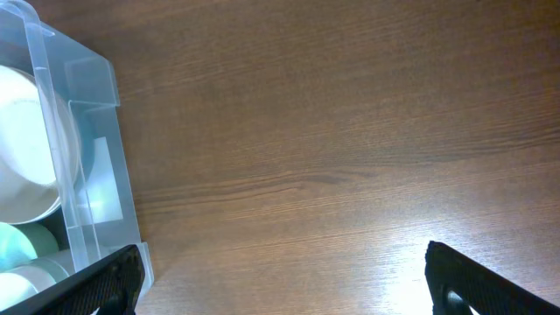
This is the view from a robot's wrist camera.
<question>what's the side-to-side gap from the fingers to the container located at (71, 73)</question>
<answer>Around 0.240 meters left.</answer>
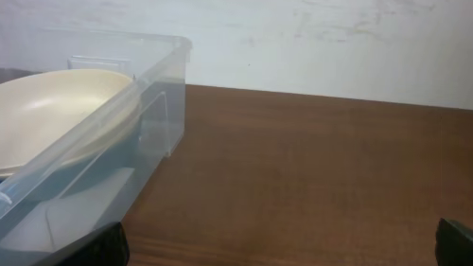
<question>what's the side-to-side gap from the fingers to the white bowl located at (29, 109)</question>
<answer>Around 0.319 meters left.</answer>
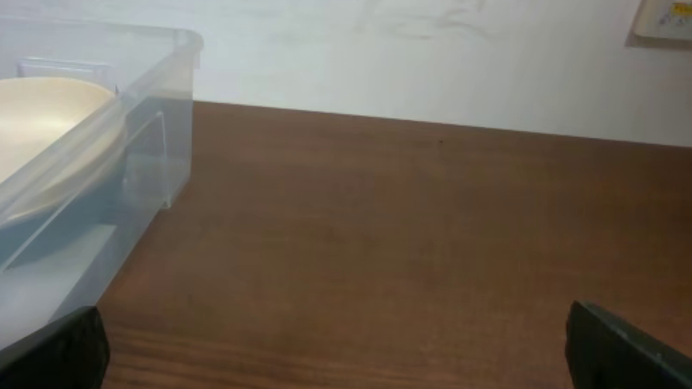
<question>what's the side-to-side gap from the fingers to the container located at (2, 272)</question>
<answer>Around 0.143 meters left.</answer>
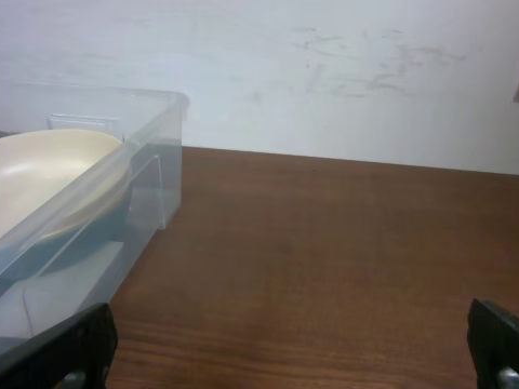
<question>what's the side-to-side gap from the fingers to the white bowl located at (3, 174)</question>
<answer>Around 0.319 meters left.</answer>
